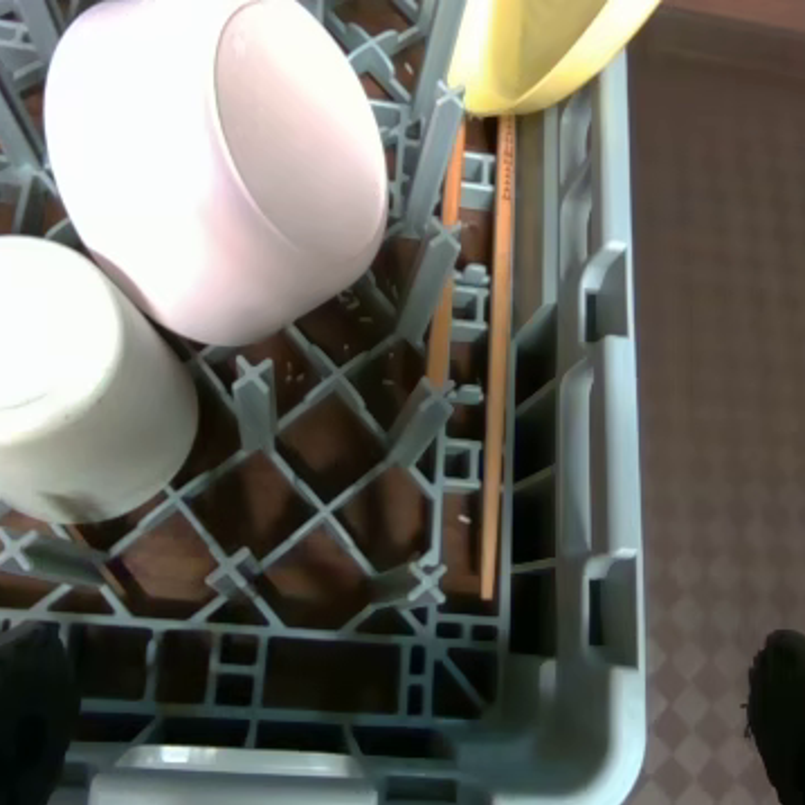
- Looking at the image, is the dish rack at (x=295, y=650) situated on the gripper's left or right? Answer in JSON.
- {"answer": "left"}
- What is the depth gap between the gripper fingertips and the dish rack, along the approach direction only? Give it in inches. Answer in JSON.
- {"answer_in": 5.0}
